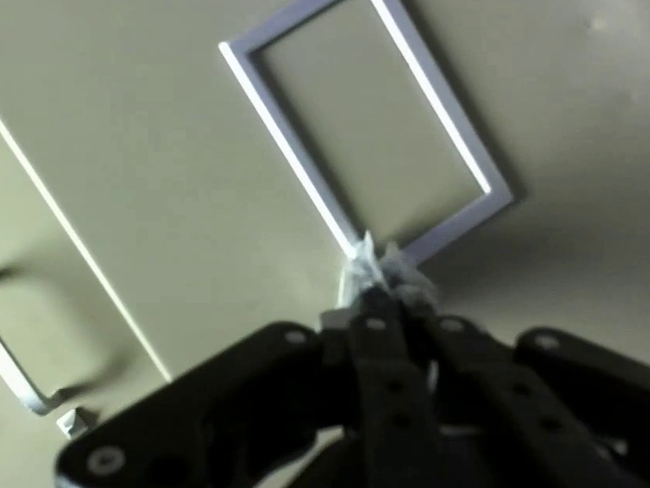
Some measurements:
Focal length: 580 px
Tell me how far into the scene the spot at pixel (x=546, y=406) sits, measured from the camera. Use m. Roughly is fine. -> 0.10 meters.
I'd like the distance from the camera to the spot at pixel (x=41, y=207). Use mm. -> 339 millimeters.
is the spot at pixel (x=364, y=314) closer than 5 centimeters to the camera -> No.
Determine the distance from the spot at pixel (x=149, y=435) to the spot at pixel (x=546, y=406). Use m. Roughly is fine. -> 0.06 meters.
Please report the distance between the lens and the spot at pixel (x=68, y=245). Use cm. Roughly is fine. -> 34 centimeters.
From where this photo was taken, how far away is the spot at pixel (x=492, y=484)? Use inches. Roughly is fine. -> 3 inches.
